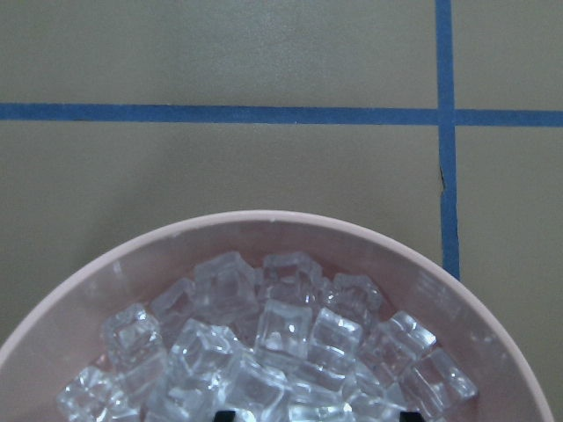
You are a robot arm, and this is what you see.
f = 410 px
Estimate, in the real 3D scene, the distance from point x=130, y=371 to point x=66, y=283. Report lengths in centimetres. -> It comes to 6.5 centimetres.
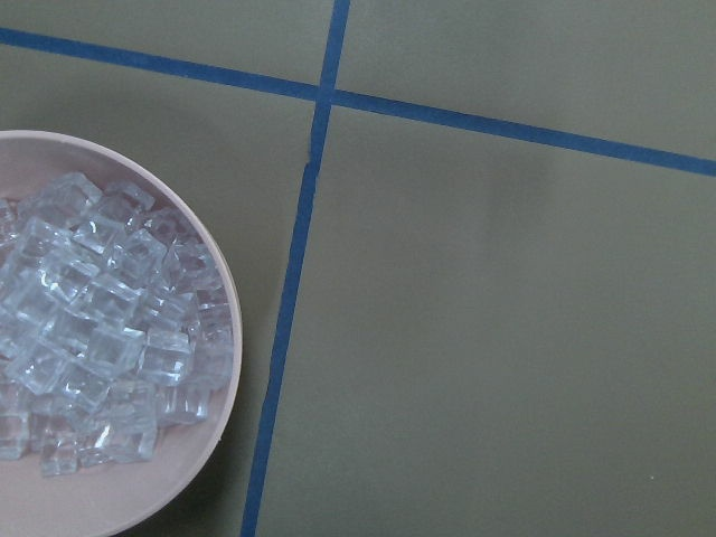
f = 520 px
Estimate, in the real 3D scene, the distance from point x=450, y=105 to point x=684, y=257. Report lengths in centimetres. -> It comes to 18.6 centimetres.
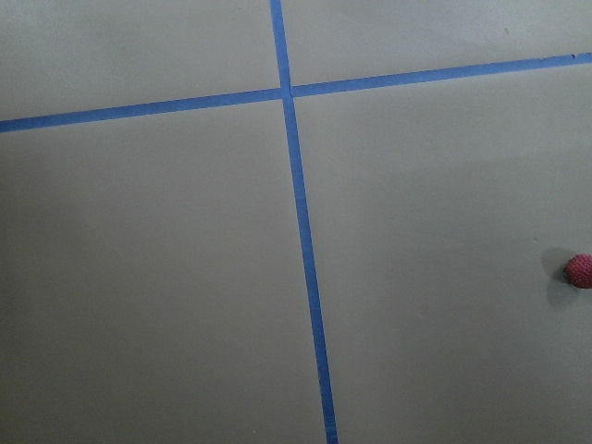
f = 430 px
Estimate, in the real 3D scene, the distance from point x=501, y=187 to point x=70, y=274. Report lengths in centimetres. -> It comes to 39.3 centimetres.
